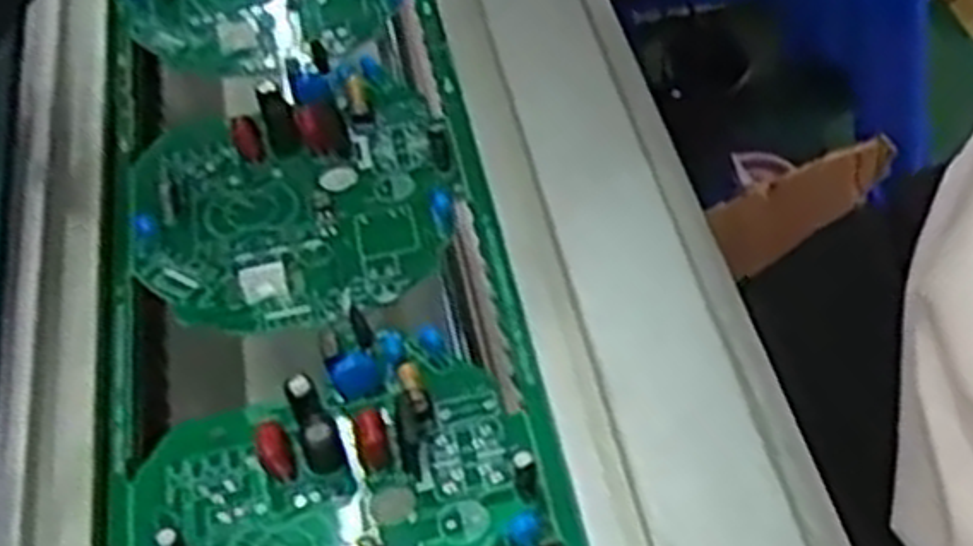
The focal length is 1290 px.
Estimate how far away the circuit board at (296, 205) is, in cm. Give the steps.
Endpoints: (127, 199), (452, 199)
Physical size ~ 8.3 cm
Size in the image = 452 - 127 = 325 px
Distance = focal length * physical size / size in the image = 1290 * 8.3 / 325 = 32.9 cm
